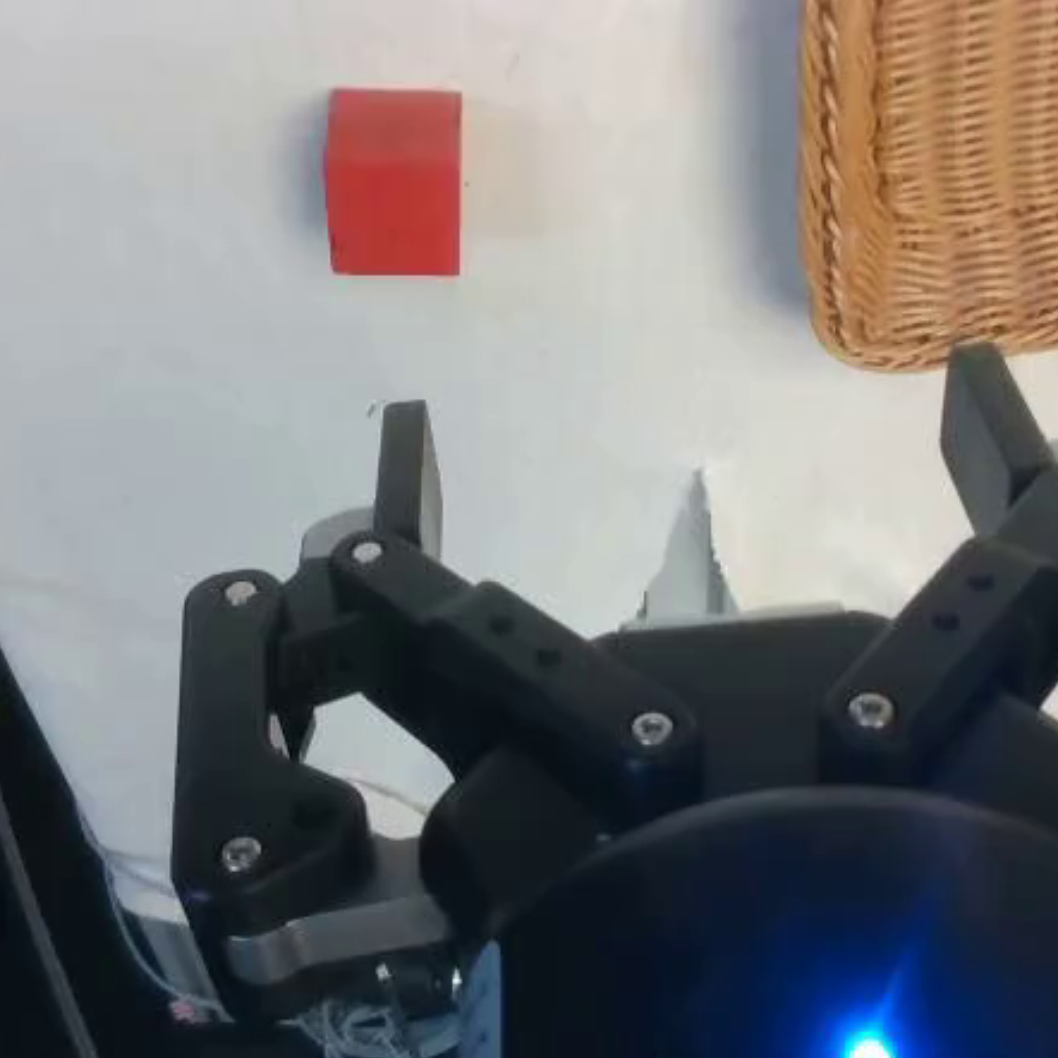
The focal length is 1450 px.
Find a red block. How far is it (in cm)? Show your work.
Location: (393, 140)
Endpoints: (393, 92), (393, 274)
Apparent size = 274 - 92 = 182 px
True size ≈ 6.7 cm
Depth = focal length * true size / apparent size = 1450 * 6.7 / 182 = 53.4 cm
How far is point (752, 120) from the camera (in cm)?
56.0
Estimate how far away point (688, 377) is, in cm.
64.9
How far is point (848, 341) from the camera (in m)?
0.562
